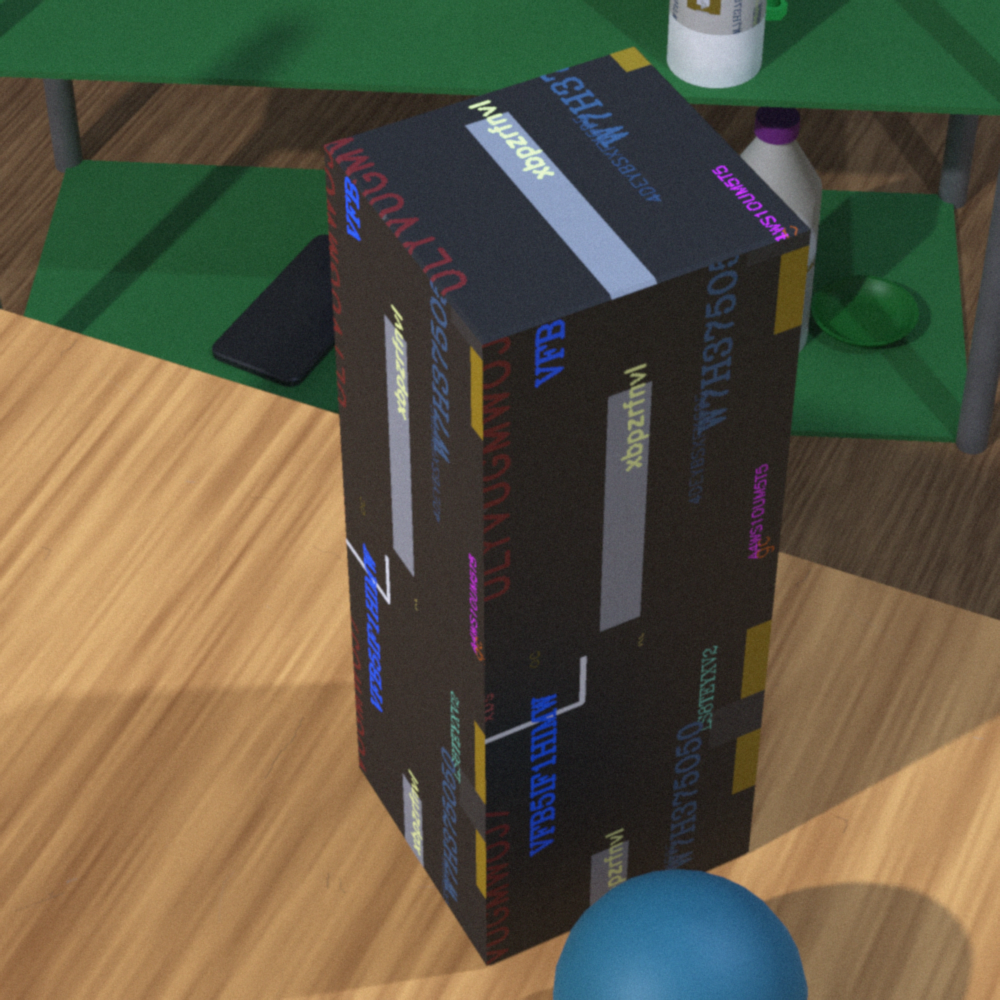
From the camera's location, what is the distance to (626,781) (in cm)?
63.4

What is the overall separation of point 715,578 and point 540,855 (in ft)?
0.273

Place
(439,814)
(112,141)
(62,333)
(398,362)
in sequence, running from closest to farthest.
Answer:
(398,362), (439,814), (62,333), (112,141)

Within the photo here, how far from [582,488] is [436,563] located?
0.144ft

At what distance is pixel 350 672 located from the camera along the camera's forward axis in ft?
2.373

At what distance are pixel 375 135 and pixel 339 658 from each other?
0.202 m

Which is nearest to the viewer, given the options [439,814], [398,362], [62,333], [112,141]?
[398,362]

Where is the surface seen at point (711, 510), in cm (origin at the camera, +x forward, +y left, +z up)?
(58.4, -4.5, -0.2)

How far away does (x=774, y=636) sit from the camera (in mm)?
732

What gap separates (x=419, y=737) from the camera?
64.2cm

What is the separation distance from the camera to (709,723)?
0.635 meters

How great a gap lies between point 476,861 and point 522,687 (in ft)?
0.200

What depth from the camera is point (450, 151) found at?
55.9 cm

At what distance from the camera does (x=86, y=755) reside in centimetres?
70.3

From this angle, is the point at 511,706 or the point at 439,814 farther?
the point at 439,814

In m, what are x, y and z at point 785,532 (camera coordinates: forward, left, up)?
(1.854, -0.192, -0.022)

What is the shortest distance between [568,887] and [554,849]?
17mm

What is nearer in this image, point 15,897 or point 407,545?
point 407,545

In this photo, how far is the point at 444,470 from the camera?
562 mm

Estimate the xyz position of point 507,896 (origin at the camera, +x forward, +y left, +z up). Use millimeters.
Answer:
(641, -2, -92)

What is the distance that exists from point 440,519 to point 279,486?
0.671ft

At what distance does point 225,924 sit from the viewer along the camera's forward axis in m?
0.665

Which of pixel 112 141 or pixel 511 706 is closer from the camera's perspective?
pixel 511 706
